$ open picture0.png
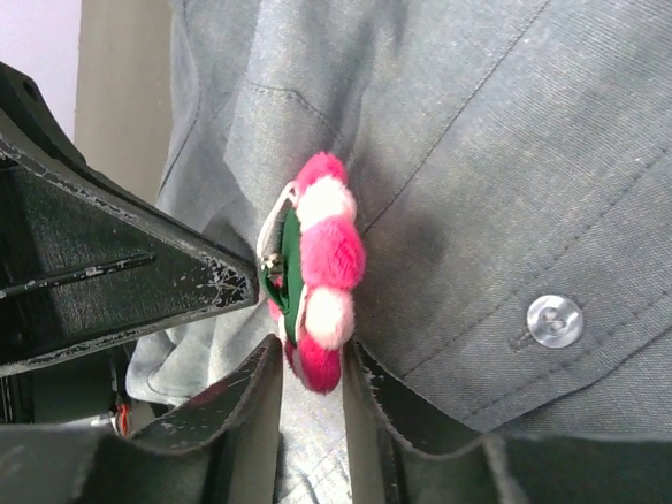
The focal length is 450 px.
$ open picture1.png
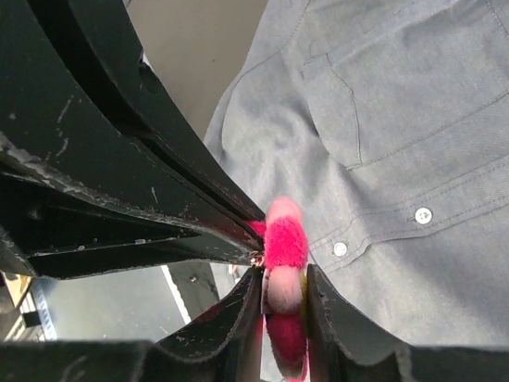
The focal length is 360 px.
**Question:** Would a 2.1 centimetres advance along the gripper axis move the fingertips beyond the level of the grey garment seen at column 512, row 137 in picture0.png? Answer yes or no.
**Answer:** Yes

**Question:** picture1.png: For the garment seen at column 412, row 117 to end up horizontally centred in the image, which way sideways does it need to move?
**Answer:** Left

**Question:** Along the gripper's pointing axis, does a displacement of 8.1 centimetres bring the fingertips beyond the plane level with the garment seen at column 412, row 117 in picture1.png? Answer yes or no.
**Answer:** No

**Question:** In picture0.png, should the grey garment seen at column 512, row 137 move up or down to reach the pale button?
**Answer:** Down

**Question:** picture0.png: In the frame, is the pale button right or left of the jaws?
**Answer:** Right

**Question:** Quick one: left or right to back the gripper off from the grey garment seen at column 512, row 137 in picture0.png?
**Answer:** Left

